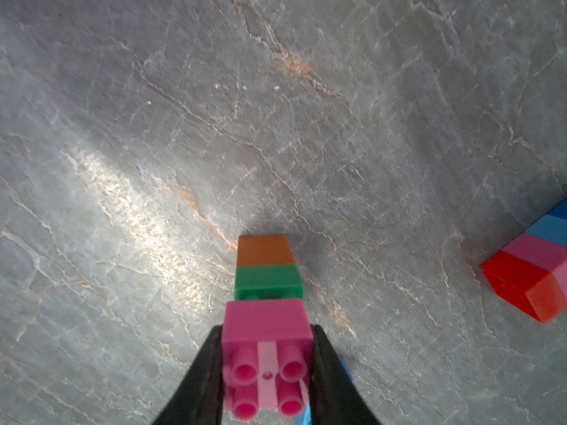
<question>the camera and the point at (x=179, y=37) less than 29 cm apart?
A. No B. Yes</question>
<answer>B</answer>
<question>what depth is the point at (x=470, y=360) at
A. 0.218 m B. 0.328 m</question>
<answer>A</answer>
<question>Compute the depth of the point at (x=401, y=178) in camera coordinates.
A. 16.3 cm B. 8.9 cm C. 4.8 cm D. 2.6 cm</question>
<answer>A</answer>
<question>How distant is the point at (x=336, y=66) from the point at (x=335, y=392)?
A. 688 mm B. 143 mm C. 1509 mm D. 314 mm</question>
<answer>B</answer>
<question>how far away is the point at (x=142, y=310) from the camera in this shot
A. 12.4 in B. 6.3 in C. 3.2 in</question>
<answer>B</answer>
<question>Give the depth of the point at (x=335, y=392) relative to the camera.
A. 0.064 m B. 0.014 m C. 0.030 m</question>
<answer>A</answer>
